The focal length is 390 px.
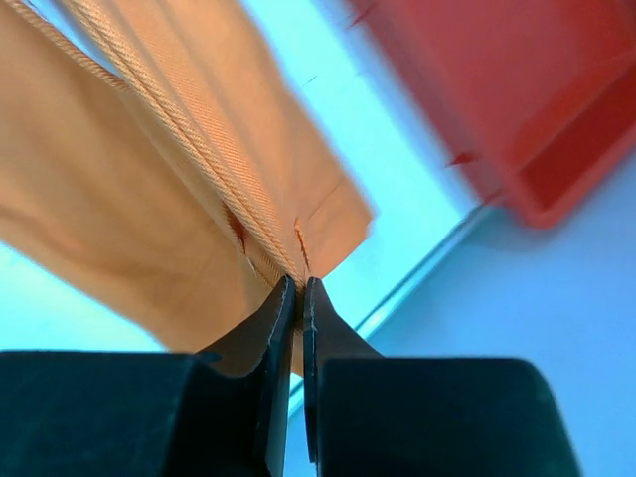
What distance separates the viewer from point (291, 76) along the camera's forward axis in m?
0.31

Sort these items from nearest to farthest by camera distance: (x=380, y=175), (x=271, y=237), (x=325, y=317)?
(x=325, y=317), (x=271, y=237), (x=380, y=175)

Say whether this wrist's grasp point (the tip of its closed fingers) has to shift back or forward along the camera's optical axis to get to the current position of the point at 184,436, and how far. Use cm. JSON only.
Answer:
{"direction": "back", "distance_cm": 11.7}

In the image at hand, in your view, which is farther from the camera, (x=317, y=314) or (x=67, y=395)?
(x=317, y=314)

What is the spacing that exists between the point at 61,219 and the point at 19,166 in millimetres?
41

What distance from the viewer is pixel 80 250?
27.7cm

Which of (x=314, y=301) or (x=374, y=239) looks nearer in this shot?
(x=314, y=301)

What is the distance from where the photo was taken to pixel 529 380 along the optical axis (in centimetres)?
3.3

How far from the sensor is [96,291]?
0.28 metres

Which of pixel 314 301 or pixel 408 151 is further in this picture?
pixel 408 151

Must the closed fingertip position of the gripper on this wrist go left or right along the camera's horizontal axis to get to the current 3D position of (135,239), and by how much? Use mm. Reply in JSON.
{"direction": "left", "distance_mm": 128}

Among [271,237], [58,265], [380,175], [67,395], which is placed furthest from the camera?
[380,175]

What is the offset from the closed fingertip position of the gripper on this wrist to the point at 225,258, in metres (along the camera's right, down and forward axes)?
(-0.065, -0.006, 0.148)

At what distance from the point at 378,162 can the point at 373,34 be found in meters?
0.10

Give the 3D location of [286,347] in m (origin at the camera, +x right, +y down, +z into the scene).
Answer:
(-0.007, 0.022, 0.083)

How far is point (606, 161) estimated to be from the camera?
0.32 metres

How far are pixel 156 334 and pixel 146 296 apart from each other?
3.1cm

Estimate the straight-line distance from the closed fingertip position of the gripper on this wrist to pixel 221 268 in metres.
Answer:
0.17

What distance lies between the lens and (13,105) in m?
0.24

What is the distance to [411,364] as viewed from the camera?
0.03m

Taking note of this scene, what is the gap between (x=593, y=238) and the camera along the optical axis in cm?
29.5

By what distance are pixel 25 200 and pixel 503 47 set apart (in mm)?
412

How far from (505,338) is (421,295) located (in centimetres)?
9.7

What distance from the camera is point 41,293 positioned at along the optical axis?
0.28 meters

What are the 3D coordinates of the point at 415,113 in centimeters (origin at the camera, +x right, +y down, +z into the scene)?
(8.7, -11.7, 34.6)

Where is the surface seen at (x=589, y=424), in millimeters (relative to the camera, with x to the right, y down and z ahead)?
(143, 95, 202)

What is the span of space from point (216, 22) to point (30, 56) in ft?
0.37
